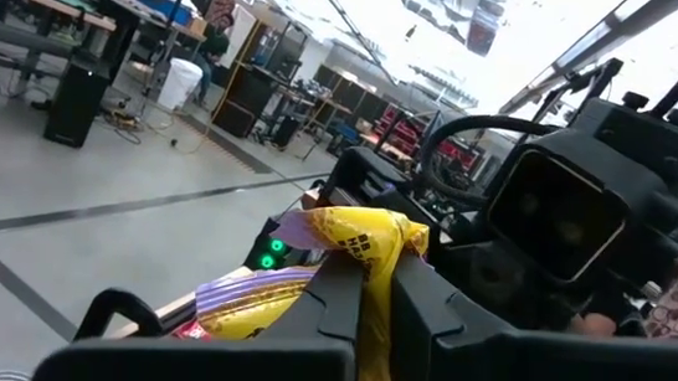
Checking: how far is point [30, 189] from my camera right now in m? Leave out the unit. 2.22
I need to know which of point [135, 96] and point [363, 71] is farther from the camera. point [363, 71]
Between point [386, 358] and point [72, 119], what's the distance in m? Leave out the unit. 3.44
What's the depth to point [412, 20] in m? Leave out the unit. 5.07
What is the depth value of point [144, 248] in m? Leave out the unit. 2.30
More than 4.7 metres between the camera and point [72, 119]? no
